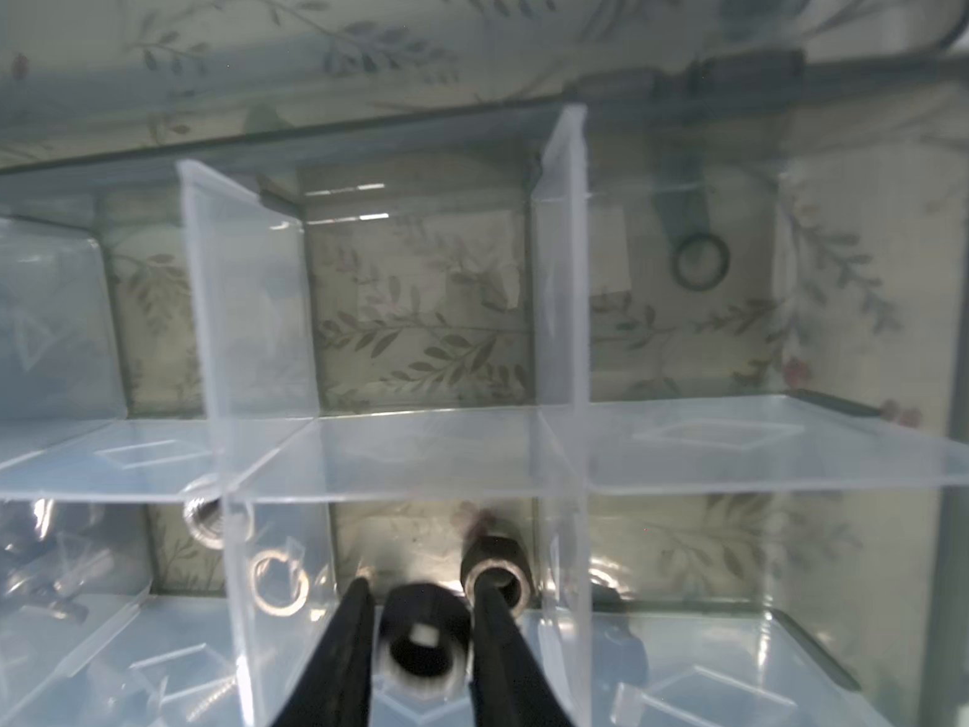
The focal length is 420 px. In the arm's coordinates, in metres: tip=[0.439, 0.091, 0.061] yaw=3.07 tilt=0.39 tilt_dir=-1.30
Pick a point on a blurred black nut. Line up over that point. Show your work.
Blurred black nut: pixel (423, 644)
Going straight down, the gripper lands at: (419, 593)
Error right in the image: about 0.001 m
Error up in the image: about -0.010 m
Image right, in the arm's axes = (cos(yaw), sin(yaw)) = (cos(3.07), sin(3.07)) = (-0.997, 0.072)
Image up, in the arm's axes = (-sin(yaw), cos(yaw)) = (-0.072, -0.997)
Move = error right * image right + error up * image up = 0.001 * (-0.997, 0.072) + (-0.010) * (-0.072, -0.997) = (0.000, 0.010) m
Target = tip + move = (0.439, 0.091) + (0.000, 0.010) = (0.439, 0.101) m
Distance to move = sqrt(0.000^2 + 0.010^2) = 0.010 m
Lined up already (within 0.02 m)? 0.010 < 0.02, so yes
